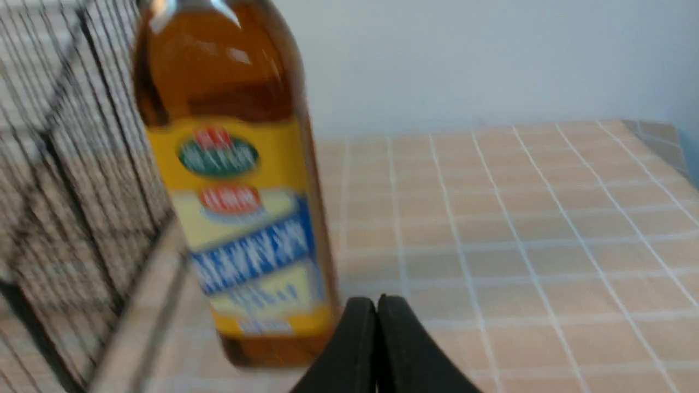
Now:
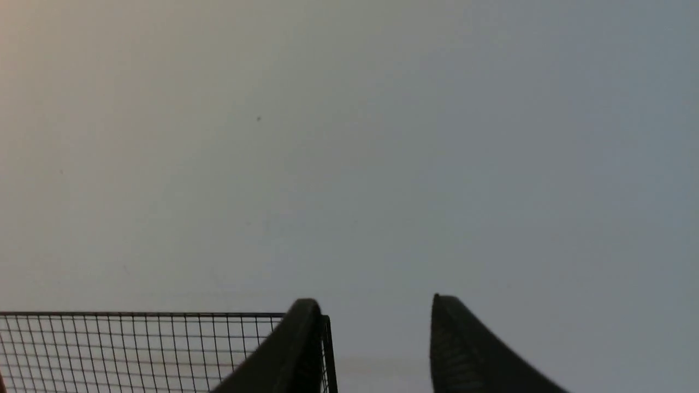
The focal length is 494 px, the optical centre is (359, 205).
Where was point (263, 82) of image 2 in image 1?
out of view
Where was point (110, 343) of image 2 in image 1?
out of view
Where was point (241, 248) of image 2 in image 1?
out of view
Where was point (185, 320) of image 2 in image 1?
out of view
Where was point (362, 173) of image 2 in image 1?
out of view
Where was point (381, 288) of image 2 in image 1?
out of view
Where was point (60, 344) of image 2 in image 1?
out of view
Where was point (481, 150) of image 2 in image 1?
out of view
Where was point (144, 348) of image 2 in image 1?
out of view
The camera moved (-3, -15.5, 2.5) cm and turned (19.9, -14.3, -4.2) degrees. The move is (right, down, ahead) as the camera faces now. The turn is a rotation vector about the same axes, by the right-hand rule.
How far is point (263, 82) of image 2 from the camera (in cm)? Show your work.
In image 1: out of view, so can't triangulate
Estimated depth ≈ 53.4 cm
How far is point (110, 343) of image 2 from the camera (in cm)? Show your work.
In image 1: out of view, so can't triangulate
Estimated depth ≈ 65.1 cm
